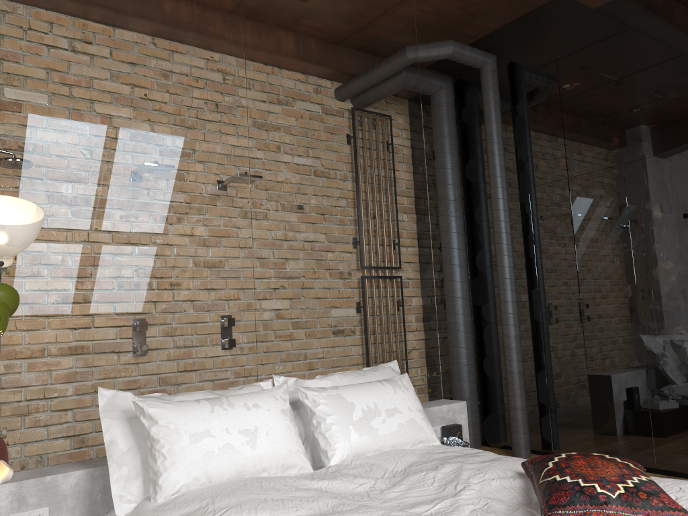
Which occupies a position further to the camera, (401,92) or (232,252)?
(401,92)

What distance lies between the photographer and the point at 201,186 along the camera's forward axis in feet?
10.4

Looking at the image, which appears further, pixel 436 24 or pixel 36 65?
pixel 436 24

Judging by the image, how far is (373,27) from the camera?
409 cm

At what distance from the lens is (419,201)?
4.15 meters

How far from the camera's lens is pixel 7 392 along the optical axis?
2.52 metres

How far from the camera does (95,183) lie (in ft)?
9.33

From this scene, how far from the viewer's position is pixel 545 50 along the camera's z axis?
14.8ft

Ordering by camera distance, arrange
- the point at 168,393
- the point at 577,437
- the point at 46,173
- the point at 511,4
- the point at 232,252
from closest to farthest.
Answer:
the point at 46,173, the point at 168,393, the point at 232,252, the point at 577,437, the point at 511,4

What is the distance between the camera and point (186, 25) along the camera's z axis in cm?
324

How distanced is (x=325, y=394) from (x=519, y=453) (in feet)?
6.94

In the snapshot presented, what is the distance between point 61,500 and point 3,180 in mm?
1382

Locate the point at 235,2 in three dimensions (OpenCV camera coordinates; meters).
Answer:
(-0.63, -1.48, 3.44)

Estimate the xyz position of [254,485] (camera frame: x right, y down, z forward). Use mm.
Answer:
(-344, 871, 2282)

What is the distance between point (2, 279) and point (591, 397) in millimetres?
3664

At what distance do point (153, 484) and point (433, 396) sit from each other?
2.17 m

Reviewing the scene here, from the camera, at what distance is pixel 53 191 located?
2.73 meters

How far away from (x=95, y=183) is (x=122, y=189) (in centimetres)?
13

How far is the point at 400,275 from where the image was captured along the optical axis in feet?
13.0

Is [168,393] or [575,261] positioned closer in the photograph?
[168,393]

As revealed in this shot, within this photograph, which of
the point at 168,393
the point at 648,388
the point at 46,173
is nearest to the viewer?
the point at 46,173

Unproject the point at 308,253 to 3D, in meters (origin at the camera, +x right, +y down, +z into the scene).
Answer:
(-0.21, -0.03, 3.53)

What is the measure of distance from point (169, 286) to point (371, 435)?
4.07 feet
